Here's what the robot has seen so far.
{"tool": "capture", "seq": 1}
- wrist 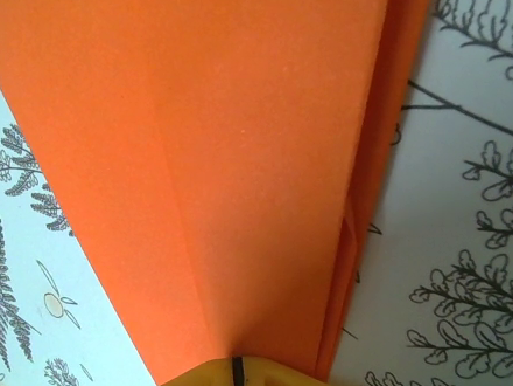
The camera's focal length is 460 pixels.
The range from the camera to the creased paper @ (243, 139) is 7cm.
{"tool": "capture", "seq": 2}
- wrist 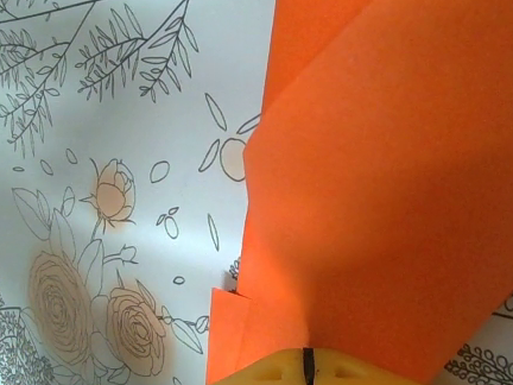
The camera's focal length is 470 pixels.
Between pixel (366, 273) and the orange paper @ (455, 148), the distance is 3cm.
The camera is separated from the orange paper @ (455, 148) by 7cm.
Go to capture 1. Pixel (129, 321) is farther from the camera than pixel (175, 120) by 3cm.
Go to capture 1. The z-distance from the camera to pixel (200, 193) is 8cm.
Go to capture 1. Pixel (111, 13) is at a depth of 8cm.
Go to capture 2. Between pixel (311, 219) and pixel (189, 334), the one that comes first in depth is pixel (311, 219).
